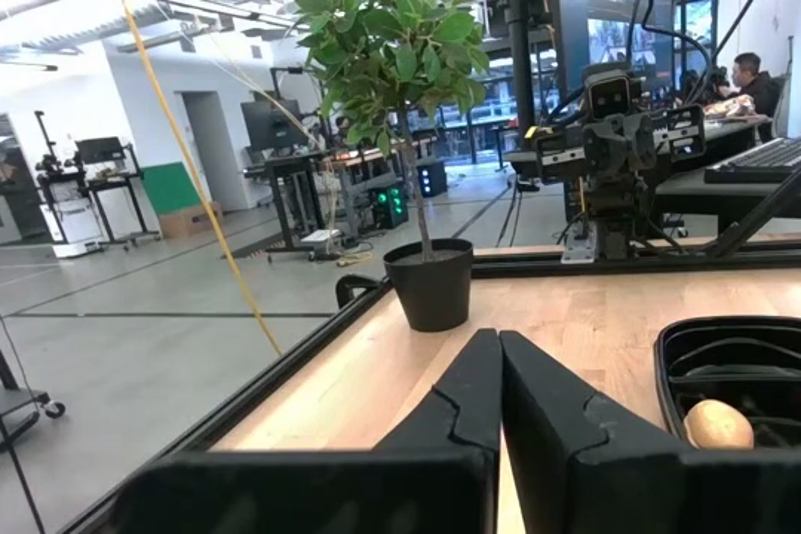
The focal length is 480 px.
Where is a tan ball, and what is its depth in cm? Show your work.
Pixel: (718, 429)
Edge pixels: (684, 424), (749, 424)
Size in pixels = 749 - 684 = 65 px
Real size ≈ 4.2 cm
Distance from the camera = focal length * real size / size in pixels = 480 * 4.2 / 65 = 31.0 cm
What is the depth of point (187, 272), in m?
4.802
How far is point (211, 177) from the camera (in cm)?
635.4
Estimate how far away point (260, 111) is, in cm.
485.4
